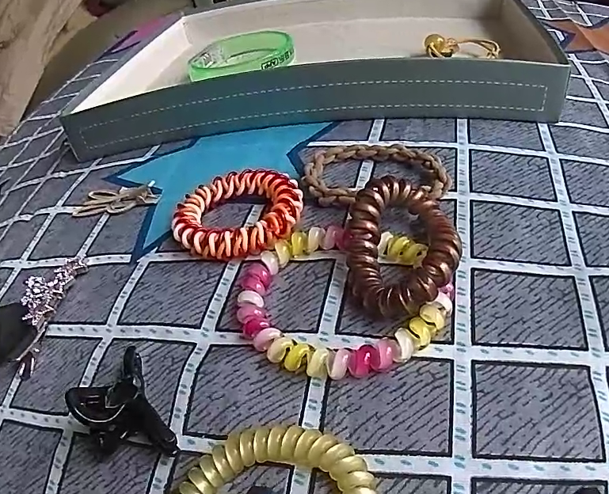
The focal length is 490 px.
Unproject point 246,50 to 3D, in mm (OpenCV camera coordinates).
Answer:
(-52, -156, 363)

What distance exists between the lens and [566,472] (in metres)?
0.103

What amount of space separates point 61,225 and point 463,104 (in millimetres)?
220

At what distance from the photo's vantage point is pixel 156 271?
0.196m

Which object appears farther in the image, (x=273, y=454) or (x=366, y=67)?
(x=366, y=67)

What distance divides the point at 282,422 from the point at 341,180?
118 millimetres

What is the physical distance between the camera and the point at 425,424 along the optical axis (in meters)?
0.122

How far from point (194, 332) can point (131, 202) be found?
106mm

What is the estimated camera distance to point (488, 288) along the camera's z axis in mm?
157

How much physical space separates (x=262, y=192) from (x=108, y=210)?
87 mm

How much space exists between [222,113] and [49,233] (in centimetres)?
11.2

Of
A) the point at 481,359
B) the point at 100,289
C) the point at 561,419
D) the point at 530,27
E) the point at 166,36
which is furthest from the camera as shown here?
the point at 166,36

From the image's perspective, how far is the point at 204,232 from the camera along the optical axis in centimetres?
19.1

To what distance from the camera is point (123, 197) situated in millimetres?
240

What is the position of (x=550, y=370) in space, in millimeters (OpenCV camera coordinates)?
(73, 35, 129)

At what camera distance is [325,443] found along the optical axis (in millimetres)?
119

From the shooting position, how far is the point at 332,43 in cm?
35.8

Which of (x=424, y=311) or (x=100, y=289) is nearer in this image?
(x=424, y=311)

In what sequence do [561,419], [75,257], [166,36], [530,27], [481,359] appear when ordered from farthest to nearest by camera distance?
[166,36] > [530,27] > [75,257] > [481,359] > [561,419]

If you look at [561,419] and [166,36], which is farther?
[166,36]

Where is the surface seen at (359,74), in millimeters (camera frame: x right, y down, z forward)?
(23, -89, 238)

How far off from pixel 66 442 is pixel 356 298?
4.44 inches

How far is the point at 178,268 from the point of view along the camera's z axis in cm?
19.4
